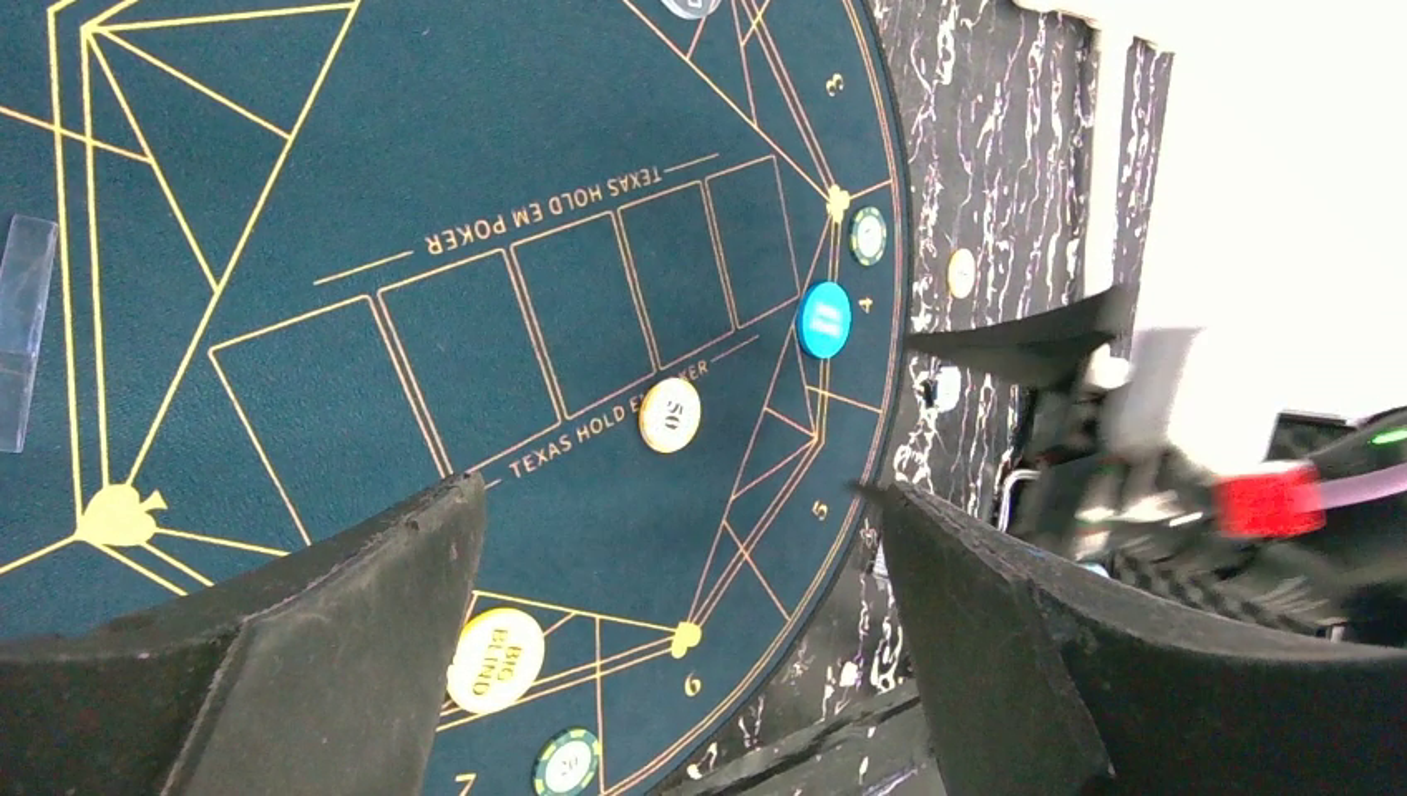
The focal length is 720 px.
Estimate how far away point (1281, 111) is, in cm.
82.3
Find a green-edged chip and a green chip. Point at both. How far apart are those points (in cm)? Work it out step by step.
Green-edged chip: at (866, 224), depth ≈ 49.9 cm
Green chip: at (569, 762), depth ≈ 38.5 cm
Gap in the image plane ≈ 37.0 cm
Depth gap = 49.9 - 38.5 = 11.4 cm
Straight-line distance = sqrt(gap in the image plane^2 + depth gap^2) = sqrt(37.0^2 + 11.4^2) = 38.7 cm
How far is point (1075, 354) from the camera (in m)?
0.298
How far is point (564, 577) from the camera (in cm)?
36.9
